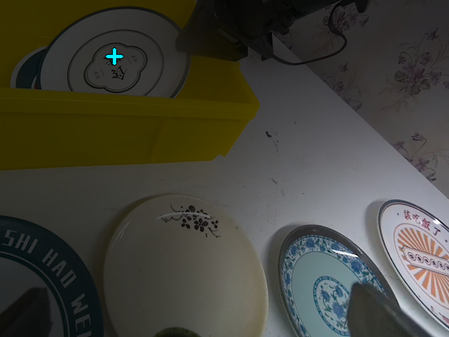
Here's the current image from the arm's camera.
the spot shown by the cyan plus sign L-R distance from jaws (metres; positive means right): -0.097
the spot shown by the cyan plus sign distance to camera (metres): 0.361
